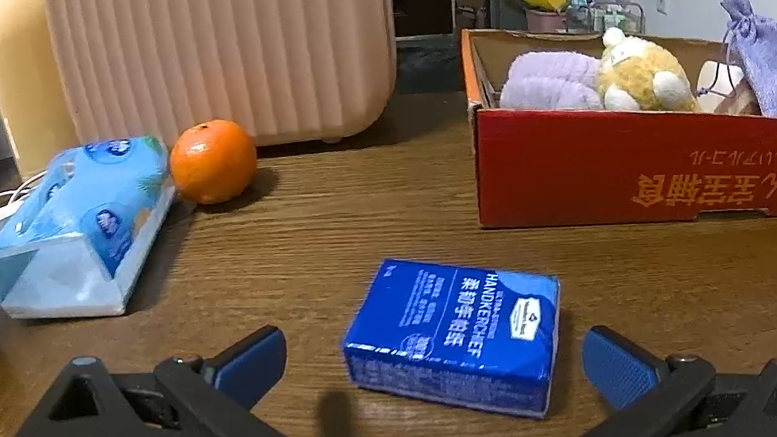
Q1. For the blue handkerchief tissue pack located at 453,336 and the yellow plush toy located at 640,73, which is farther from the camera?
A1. the yellow plush toy

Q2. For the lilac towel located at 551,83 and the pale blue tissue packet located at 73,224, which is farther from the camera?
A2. the lilac towel

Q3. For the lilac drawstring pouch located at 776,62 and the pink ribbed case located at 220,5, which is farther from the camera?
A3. the pink ribbed case

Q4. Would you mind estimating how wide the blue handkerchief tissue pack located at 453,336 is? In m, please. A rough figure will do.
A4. 0.07 m

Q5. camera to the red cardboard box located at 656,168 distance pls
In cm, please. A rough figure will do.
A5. 23 cm

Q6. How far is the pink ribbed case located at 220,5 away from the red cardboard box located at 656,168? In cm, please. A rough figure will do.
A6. 31 cm

